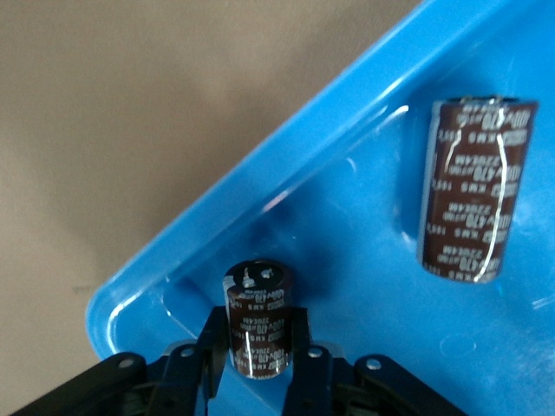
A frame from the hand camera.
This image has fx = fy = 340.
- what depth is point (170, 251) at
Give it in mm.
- Depth: 128 mm.
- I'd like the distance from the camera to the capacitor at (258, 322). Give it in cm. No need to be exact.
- Somewhere near 13 cm.
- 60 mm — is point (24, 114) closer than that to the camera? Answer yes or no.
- no
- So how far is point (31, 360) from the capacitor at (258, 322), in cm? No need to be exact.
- Close to 18 cm.
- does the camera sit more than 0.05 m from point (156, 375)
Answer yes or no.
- yes
